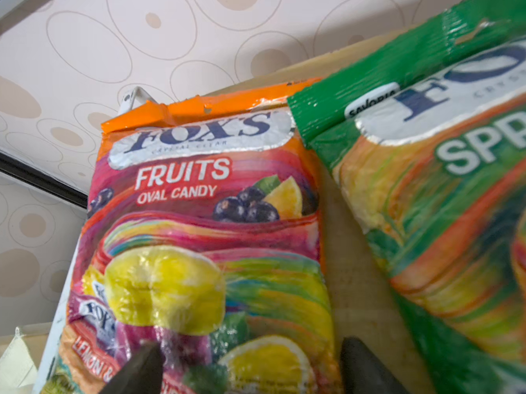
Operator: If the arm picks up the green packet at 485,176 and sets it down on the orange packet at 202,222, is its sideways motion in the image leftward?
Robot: Yes
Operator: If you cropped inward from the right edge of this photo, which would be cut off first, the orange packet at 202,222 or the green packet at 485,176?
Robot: The green packet
